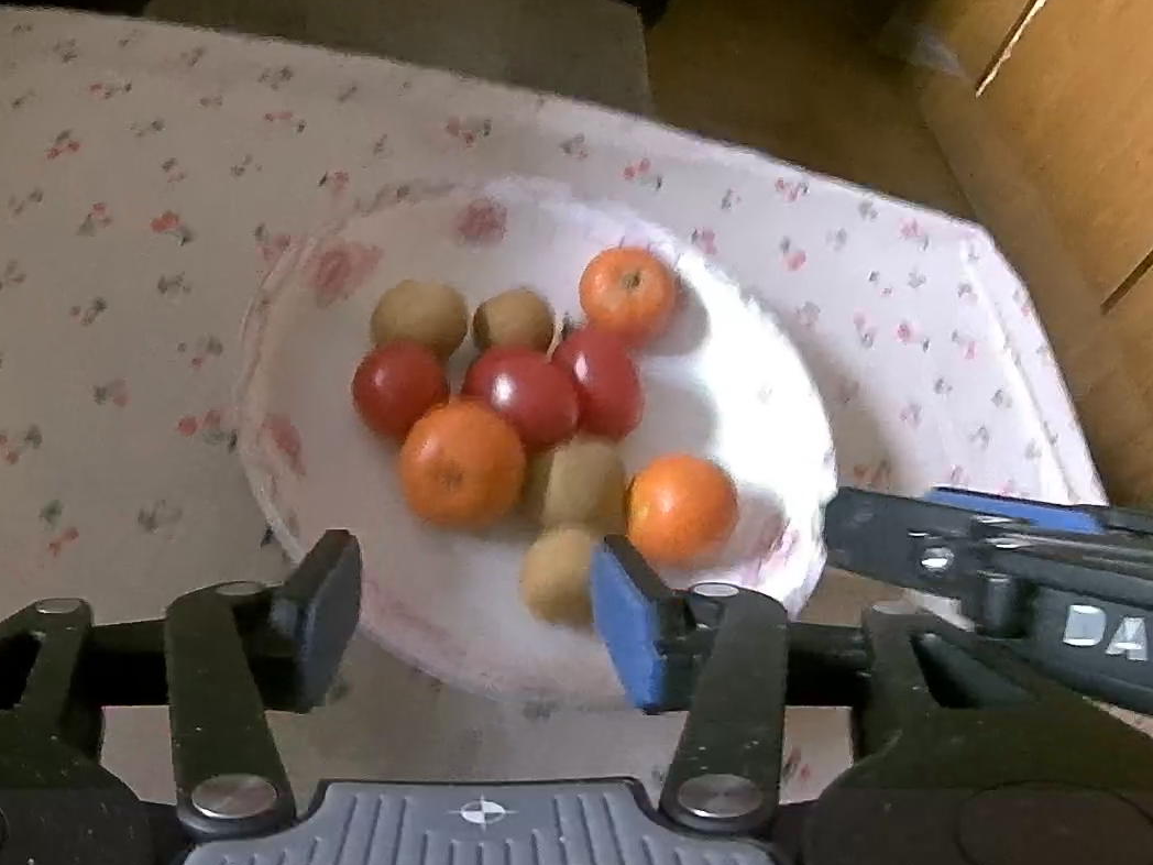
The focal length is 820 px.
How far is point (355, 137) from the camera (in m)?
0.339
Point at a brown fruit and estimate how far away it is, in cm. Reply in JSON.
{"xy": [426, 311], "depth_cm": 25.0}
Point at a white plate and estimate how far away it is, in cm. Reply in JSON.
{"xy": [732, 391], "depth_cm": 28.0}
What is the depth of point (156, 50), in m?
0.344
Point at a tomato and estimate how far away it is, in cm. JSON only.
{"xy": [608, 386], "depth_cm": 25.0}
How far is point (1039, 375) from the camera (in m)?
0.358
